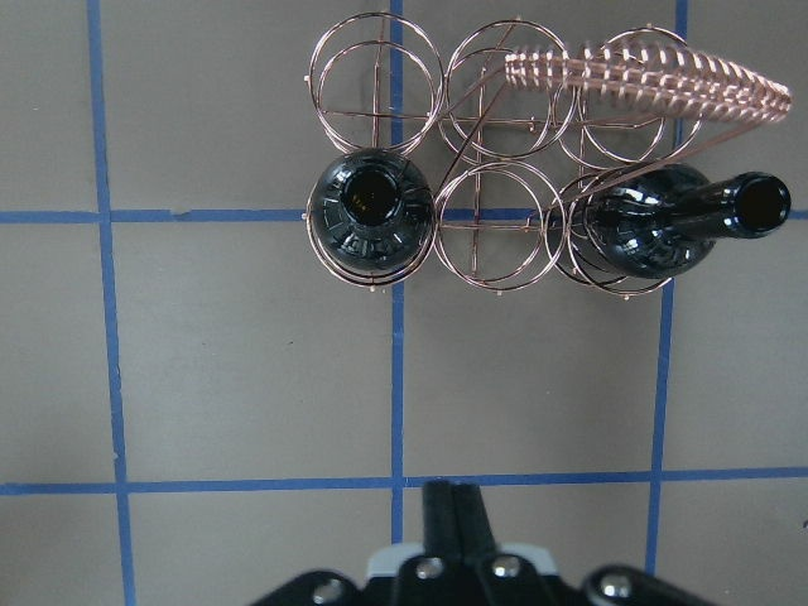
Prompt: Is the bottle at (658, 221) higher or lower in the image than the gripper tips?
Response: higher

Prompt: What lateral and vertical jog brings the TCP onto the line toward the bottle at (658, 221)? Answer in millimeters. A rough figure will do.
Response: right by 126 millimeters, then up by 88 millimeters

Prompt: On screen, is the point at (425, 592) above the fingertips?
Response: no

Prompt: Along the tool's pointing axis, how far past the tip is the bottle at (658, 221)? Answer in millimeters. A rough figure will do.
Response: 171 millimeters

